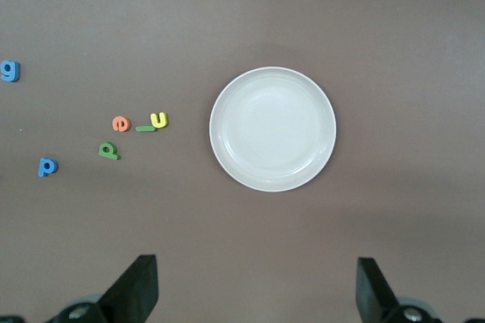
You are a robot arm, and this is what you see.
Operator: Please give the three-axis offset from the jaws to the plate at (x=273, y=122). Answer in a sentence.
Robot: To land the fingertips on the plate at (x=273, y=122), translate the gripper 0.0 cm right, 4.4 cm up and 39.7 cm forward.
